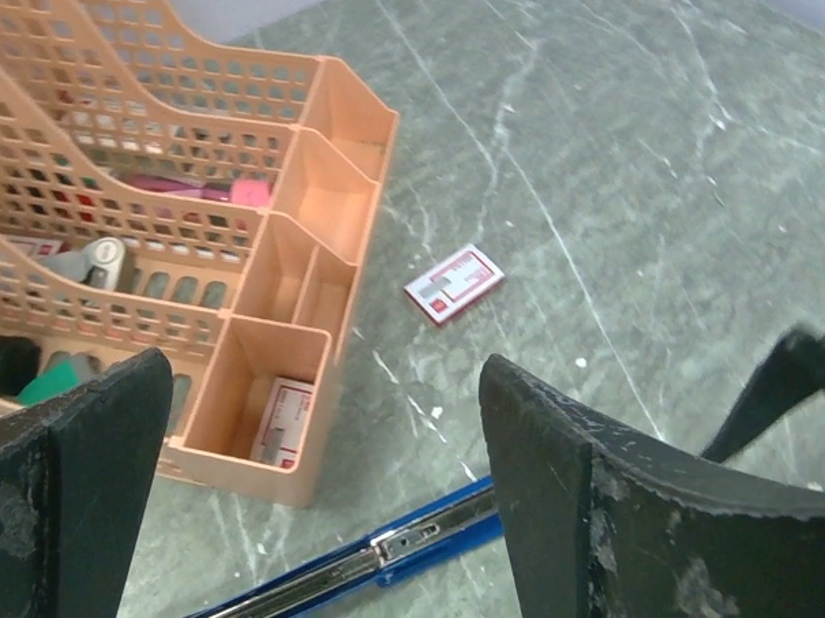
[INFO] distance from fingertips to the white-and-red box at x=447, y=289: 30.9 centimetres
